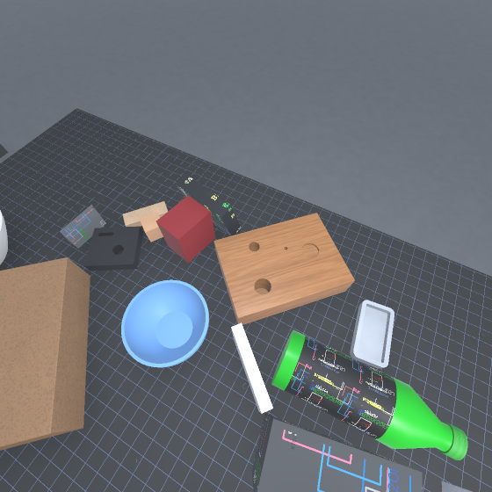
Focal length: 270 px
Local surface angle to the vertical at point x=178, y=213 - 90 deg
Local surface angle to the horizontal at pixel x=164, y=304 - 50 deg
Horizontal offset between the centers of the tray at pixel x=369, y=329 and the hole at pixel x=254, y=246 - 196 millimeters
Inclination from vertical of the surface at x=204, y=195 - 76 deg
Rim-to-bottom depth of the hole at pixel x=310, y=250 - 4 millimeters
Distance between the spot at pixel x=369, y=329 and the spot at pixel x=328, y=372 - 117 millimeters
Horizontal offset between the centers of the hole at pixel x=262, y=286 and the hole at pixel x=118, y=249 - 231 millimeters
